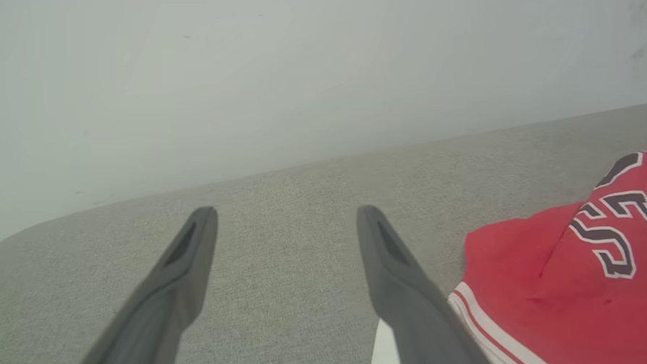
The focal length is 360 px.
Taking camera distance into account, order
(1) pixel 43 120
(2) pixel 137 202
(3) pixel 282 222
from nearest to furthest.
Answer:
(3) pixel 282 222 < (2) pixel 137 202 < (1) pixel 43 120

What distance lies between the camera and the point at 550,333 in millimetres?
218

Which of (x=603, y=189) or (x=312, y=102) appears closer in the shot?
(x=603, y=189)

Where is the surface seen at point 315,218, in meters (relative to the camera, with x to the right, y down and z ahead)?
(-0.008, 0.036, 0.349)

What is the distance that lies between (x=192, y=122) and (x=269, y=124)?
12.9 cm

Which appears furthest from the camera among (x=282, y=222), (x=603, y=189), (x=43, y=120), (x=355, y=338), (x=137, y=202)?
(x=43, y=120)

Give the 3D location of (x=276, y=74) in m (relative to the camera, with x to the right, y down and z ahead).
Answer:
(-0.078, -0.175, 0.580)

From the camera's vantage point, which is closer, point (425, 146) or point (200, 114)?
point (425, 146)

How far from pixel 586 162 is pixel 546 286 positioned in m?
0.227

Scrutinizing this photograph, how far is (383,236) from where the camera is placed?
90 mm

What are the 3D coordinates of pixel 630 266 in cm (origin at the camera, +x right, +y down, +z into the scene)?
(19.7, 5.4, 23.0)

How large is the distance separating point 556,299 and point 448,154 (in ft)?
0.788

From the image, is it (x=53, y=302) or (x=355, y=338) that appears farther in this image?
(x=53, y=302)

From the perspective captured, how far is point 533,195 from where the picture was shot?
34.8 cm

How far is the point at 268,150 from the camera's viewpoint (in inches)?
25.09

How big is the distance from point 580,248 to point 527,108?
1.844 feet

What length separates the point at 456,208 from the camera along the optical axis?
0.340 metres

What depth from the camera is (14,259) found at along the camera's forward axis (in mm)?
355

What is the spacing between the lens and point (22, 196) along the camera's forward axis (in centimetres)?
58.2

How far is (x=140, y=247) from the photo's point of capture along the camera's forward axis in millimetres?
337

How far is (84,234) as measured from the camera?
379 millimetres

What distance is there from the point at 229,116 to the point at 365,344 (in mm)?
466

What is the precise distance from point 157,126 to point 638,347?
622 mm
